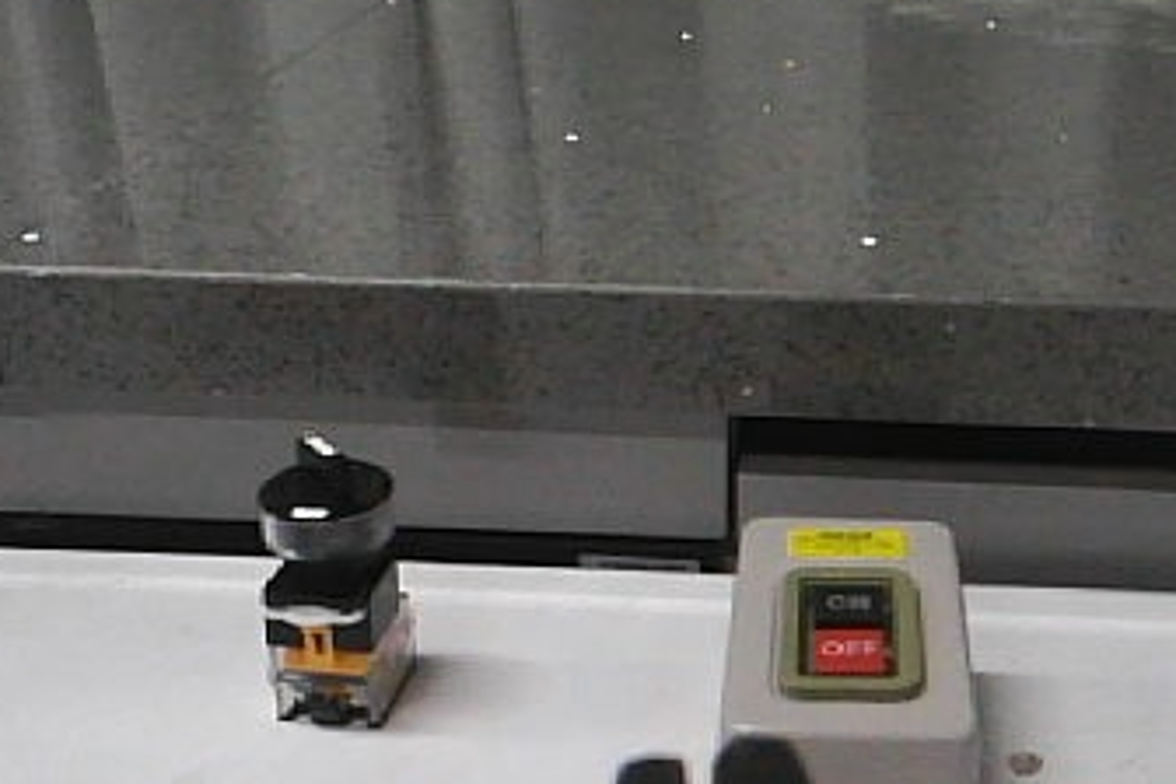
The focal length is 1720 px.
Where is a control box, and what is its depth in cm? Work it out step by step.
Position in the image: (848, 642)
Edge pixels: (722, 714), (974, 714)
Size in the image = 974 − 722 = 252 px
Real size ≈ 5.5 cm
Distance from the camera = focal length × real size ÷ size in the image = 1720 × 5.5 ÷ 252 = 37.5 cm
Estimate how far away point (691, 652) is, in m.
0.495
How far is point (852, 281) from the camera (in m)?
0.501
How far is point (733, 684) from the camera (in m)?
0.393
